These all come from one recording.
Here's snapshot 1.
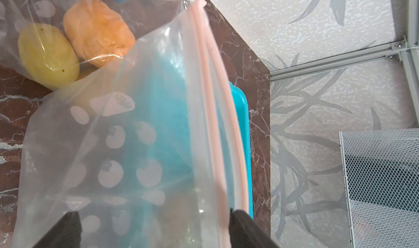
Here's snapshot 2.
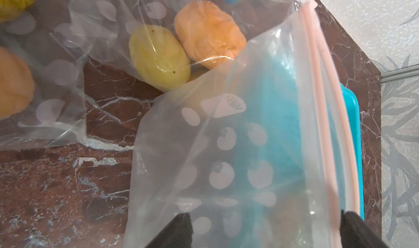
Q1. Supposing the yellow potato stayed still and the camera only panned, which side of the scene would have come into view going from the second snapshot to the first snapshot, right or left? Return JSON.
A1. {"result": "right"}

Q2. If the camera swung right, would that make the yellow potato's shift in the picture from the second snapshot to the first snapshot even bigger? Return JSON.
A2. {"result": "yes"}

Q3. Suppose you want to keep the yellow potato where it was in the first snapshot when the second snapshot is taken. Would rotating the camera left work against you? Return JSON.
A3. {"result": "yes"}

